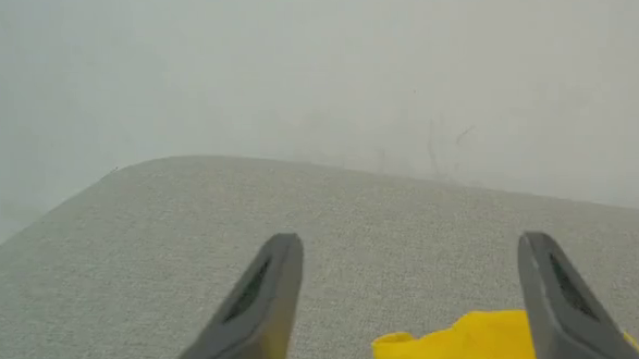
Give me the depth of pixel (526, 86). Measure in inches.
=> 22.5 inches.
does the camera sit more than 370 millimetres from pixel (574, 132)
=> Yep.
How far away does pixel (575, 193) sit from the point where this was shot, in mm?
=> 608 millimetres.
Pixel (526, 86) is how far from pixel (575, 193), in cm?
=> 14.8 centimetres.
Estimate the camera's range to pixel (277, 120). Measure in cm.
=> 69.9 centimetres.
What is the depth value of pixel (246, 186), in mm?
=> 485 millimetres.
